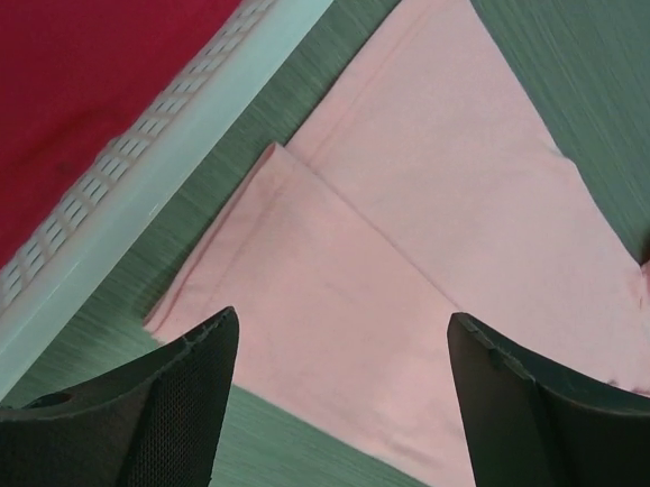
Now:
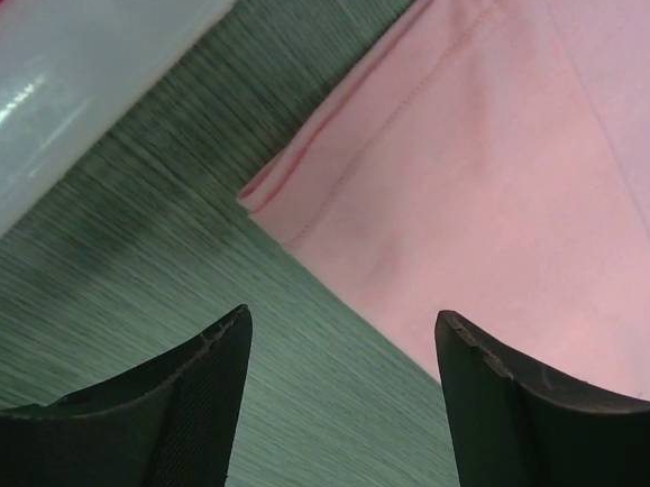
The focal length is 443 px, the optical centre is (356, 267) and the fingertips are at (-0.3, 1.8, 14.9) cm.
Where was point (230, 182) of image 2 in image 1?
[135, 316]
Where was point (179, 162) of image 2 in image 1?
[98, 310]
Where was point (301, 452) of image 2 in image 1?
out of view
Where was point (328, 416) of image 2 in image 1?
[237, 474]
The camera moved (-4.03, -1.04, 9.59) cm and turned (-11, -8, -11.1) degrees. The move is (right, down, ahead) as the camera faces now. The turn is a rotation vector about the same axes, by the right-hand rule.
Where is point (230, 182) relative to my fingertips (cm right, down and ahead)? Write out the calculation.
Same point in image 1: (135, 316)
Lens distortion: small, but the shift is too small to rely on once the turn is undone
Estimated depth: about 16.0 cm
Right of the camera = (x - centre x) * depth / focal length = (230 - 356) * 16.0 / 443 = -4.6 cm
Down from the camera = (y - centre y) * depth / focal length = (182 - 267) * 16.0 / 443 = -3.1 cm
Offset = (right, down, depth) - fingertips = (-4.6, -3.1, 16.0) - (-0.3, 1.8, 14.9) = (-4.3, -4.9, 1.1) cm
Would the fingertips close on that exact spot? no
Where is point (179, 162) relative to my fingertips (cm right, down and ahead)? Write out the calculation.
Same point in image 1: (98, 310)
Lens distortion: small, but the shift is too small to rely on once the turn is undone
Estimated depth: about 15.2 cm
Right of the camera = (x - centre x) * depth / focal length = (179 - 356) * 15.2 / 443 = -6.1 cm
Down from the camera = (y - centre y) * depth / focal length = (162 - 267) * 15.2 / 443 = -3.6 cm
Offset = (right, down, depth) - fingertips = (-6.1, -3.6, 15.2) - (-0.3, 1.8, 14.9) = (-5.8, -5.4, 0.3) cm
Would the fingertips close on that exact spot? no
